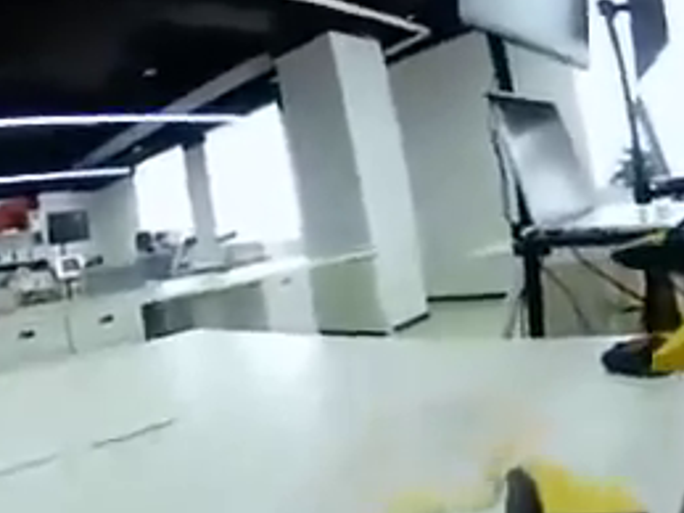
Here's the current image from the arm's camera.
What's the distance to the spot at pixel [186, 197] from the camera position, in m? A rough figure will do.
5.64 metres
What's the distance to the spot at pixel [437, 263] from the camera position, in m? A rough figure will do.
5.47 metres
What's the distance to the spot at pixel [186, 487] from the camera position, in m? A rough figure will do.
0.46 metres
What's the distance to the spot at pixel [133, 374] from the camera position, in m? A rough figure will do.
0.95 metres
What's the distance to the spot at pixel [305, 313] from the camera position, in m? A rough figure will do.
3.55 metres
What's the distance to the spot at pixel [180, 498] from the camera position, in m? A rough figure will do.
0.44 metres
